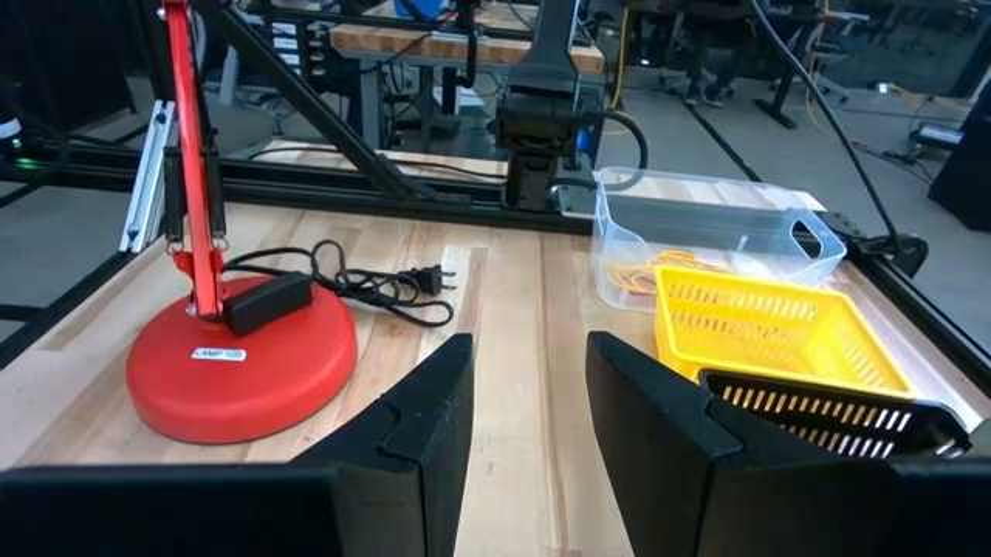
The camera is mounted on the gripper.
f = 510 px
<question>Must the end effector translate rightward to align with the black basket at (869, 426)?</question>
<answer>Yes.</answer>
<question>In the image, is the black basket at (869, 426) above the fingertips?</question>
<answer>No.</answer>
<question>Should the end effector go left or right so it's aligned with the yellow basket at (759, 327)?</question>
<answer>Right.</answer>
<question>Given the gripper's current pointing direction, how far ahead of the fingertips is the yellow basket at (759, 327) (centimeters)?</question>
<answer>About 27.5 centimeters.</answer>
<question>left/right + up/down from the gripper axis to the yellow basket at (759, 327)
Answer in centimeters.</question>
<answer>Right: 20.9 centimeters, down: 13.0 centimeters.</answer>
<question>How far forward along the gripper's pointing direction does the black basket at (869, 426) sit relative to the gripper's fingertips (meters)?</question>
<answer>About 0.168 meters.</answer>
